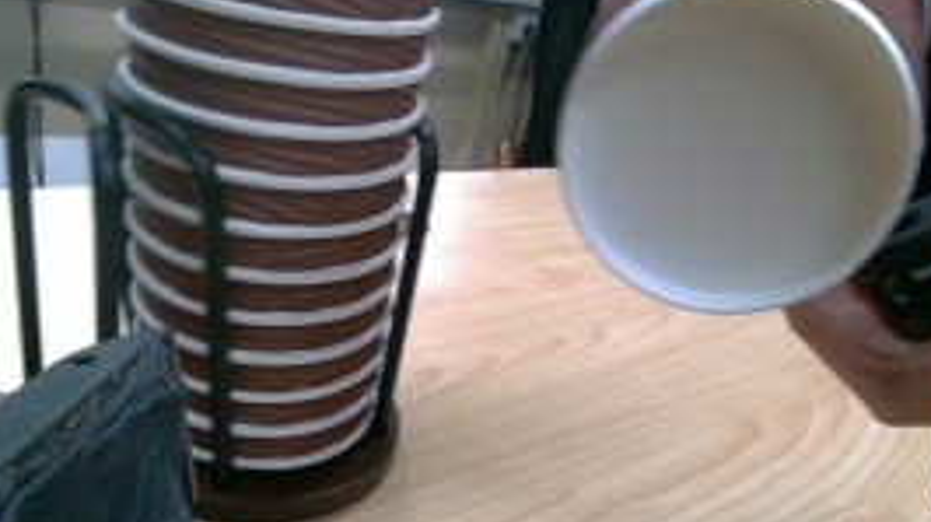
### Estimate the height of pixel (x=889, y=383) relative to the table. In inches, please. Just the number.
4.3

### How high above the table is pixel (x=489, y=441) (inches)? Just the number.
0.0

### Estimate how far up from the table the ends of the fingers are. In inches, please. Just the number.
5.2

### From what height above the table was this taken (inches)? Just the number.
7.5

